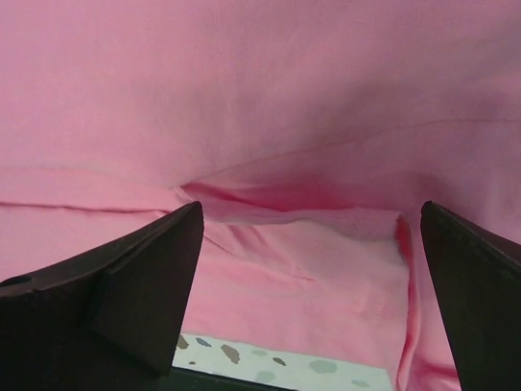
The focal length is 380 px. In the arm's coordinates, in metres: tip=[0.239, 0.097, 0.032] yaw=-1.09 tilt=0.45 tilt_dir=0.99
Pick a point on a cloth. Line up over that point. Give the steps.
Cloth: at (270, 71)
Spot straight below the gripper: (324, 179)
Error right in the image ≈ -0.022 m
Error up in the image ≈ 0.049 m
Image right, in the arm's axes = (cos(yaw), sin(yaw)) = (cos(-1.09), sin(-1.09)) = (0.462, -0.887)
Image up, in the arm's axes = (-sin(yaw), cos(yaw)) = (0.887, 0.462)
Move = error right × image right + error up × image up = -0.022 × (0.462, -0.887) + 0.049 × (0.887, 0.462) = (0.033, 0.042) m
Goal = tip + move = (0.239, 0.097) + (0.033, 0.042) = (0.272, 0.139) m
Length of the move = √(0.033² + 0.042²) = 0.053 m
Lined up before the move (within 0.02 m)? 0.053 ≥ 0.02, so no
